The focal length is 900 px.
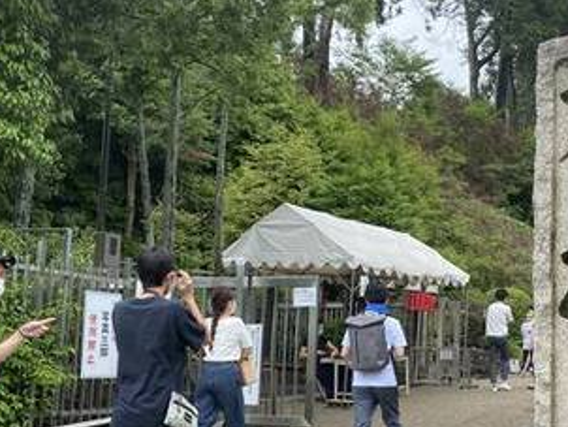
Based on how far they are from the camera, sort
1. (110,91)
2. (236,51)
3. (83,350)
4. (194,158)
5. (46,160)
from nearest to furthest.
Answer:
(83,350) < (46,160) < (236,51) < (110,91) < (194,158)

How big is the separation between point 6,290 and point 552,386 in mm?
5428

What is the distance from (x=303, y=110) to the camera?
24.4 m

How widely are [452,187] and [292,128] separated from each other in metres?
7.90

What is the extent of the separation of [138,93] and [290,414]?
6.05 m

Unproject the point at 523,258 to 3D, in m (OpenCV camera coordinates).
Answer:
(7.34, 1.37, 26.99)

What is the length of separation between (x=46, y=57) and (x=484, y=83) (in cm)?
3265

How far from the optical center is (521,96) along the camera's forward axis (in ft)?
128

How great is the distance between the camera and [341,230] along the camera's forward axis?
13814 millimetres

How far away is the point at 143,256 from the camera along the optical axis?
498 cm

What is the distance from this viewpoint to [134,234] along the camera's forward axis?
840 inches

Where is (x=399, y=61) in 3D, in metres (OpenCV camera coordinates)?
(4.20, -5.52, 32.70)

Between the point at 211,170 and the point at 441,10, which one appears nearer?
the point at 211,170

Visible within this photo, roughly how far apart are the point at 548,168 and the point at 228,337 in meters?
4.17

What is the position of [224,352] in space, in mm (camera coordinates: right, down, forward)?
(-511, 1214, 7905)

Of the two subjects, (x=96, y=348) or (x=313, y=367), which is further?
(x=313, y=367)

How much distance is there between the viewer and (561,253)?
4.21 metres

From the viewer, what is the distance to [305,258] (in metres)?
12.9

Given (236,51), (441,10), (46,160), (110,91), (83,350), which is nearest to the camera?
(83,350)

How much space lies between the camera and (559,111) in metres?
4.35

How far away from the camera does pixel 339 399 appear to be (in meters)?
13.9

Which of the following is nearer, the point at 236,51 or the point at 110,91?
the point at 236,51

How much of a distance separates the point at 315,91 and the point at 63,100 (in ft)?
61.4
